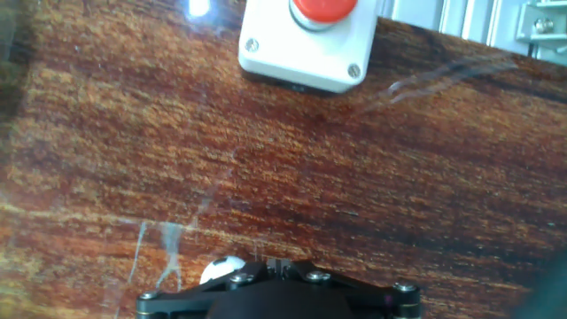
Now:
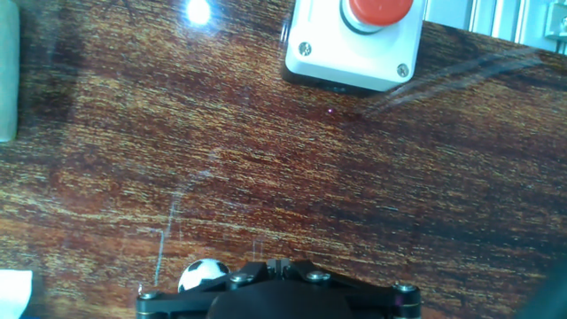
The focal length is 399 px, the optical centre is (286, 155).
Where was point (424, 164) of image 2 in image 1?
[387, 168]
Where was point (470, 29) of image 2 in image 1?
[440, 30]
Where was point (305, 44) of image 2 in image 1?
[252, 41]
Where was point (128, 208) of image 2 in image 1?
[77, 207]
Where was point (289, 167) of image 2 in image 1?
[247, 169]
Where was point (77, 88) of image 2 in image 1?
[28, 81]
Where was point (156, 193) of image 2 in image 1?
[106, 192]
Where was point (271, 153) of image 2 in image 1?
[229, 153]
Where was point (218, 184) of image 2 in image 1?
[172, 184]
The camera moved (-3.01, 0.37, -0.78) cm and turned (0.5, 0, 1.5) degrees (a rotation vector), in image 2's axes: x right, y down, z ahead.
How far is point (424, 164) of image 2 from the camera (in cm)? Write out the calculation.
Same point in image 1: (387, 168)
Lens distortion: small
With the camera's turn undone = (387, 168) rotated by (-0.5, 0, -1.5) degrees = (387, 169)
Parallax in x = 387 - 424 = -37 px
Pixels from centre = 387 - 286 = 101 px
Depth = (focal length * move right - pixels from centre * move ahead) / parallax = (399 * (-3.01) - 101 * (-0.78)) / (-37) = (-1200.99 - (-78.78)) / (-37) = -1122.21 / (-37) = 30.3 cm
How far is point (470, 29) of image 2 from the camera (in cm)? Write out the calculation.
Same point in image 1: (440, 30)
Lens distortion: small
With the camera's turn undone = (440, 30) rotated by (-0.5, 0, -1.5) degrees = (436, 30)
Parallax in x = 436 - 470 = -34 px
Pixels from centre = 436 - 286 = 150 px
Depth = (focal length * move right - pixels from centre * move ahead) / parallax = (399 * (-3.01) - 150 * (-0.78)) / (-34) = (-1200.99 - (-117)) / (-34) = -1083.99 / (-34) = 31.9 cm
